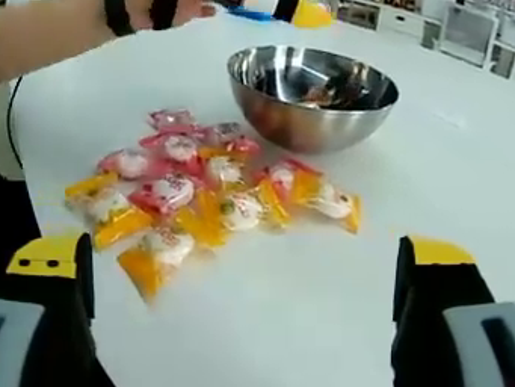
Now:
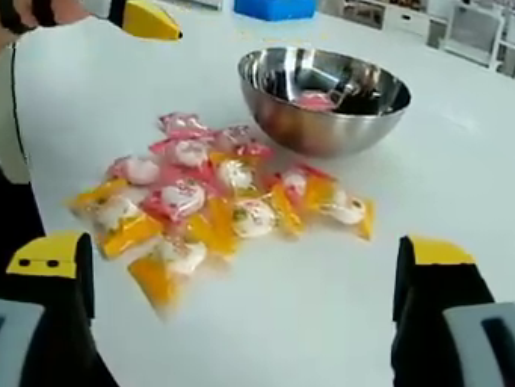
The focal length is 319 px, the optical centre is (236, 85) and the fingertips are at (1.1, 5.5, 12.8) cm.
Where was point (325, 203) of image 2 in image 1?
[312, 197]
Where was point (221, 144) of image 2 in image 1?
[210, 140]
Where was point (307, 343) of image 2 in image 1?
[293, 334]
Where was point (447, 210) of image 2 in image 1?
[436, 206]
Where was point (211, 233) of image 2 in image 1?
[199, 225]
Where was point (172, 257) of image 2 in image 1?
[160, 247]
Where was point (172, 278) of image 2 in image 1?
[160, 269]
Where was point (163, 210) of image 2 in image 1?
[153, 203]
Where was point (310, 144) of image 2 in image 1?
[298, 140]
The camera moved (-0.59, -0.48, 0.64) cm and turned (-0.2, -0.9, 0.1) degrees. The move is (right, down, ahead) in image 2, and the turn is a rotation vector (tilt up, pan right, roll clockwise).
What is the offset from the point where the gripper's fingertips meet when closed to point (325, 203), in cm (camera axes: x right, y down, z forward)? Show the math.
Same point in image 1: (312, 197)
Lens distortion: too large to triangulate
Depth ≈ 25.4 cm
Right of the camera ≈ 7.7 cm
Down from the camera ≈ 10.1 cm
Offset = (right, down, depth) - fingertips = (7.7, 10.1, 25.4) - (1.1, 5.5, 12.8) = (6.6, 4.6, 12.6) cm
Between the fingers? no
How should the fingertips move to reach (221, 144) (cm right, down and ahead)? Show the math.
Same point in image 1: (210, 140)
Lens distortion: small
Corrected for the turn = (210, 140) rotated by (0.2, 0.9, -0.1) degrees = (215, 139)
Shift in x = 215 - 221 = -6 px, too small to triangulate
Depth ≈ 34.2 cm
Right of the camera = (x - centre x) × depth / focal length = (221 - 236) × 34.2 / 319 = -1.6 cm
Down from the camera = (y - centre y) × depth / focal length = (144 - 85) × 34.2 / 319 = 6.3 cm
Offset = (right, down, depth) - fingertips = (-1.6, 6.3, 34.2) - (1.1, 5.5, 12.8) = (-2.7, 0.8, 21.4) cm
Between the fingers? no
